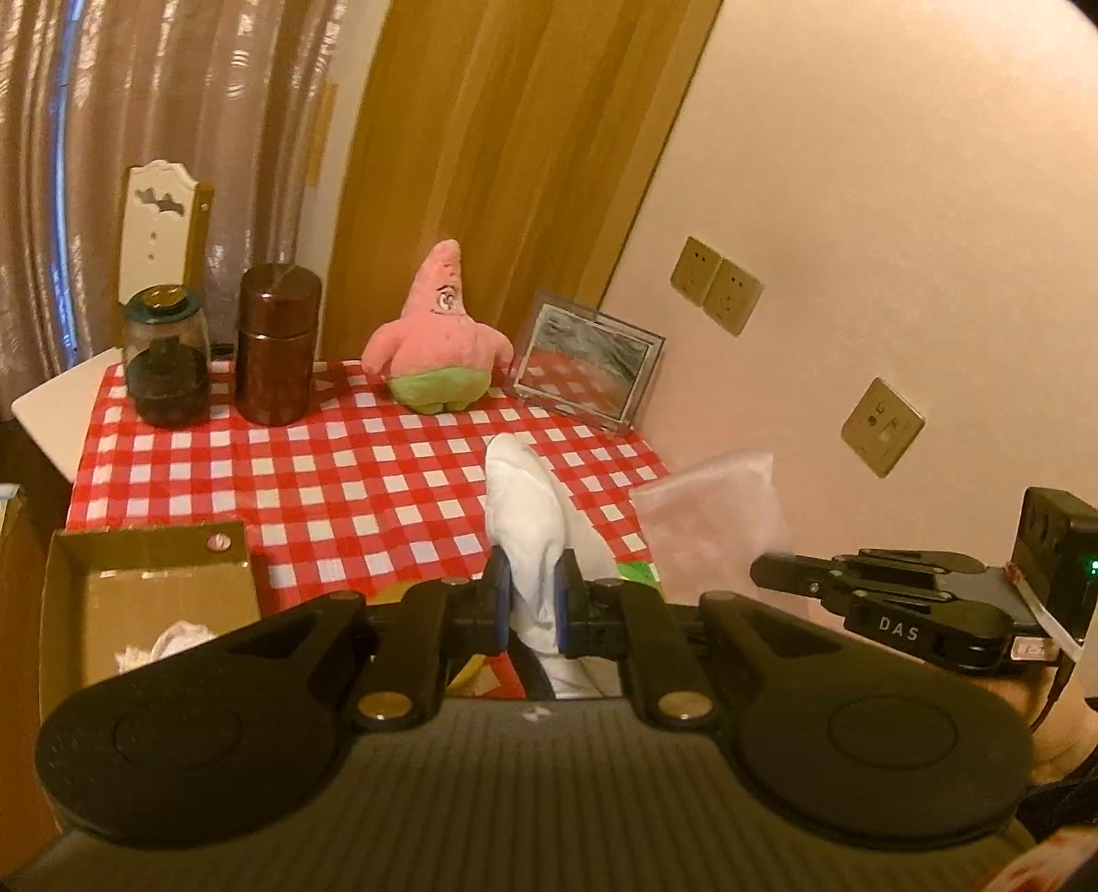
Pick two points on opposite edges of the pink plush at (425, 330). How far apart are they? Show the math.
Physical span ~ 16.4 cm
Edges: (362, 363), (465, 310)
Span in the image = sqrt((465 - 362)**2 + (363 - 310)**2) = 116 px
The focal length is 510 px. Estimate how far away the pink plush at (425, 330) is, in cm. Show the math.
Depth = focal length * physical span / span in the image = 510 * 16.4 / 116 = 72.1 cm
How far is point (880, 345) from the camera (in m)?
0.491
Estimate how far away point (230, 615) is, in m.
0.400
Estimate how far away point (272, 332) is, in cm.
54.4
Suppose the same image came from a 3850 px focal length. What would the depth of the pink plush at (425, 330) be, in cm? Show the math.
Depth = focal length * physical span / span in the image = 3850 * 16.4 / 116 = 544.3 cm
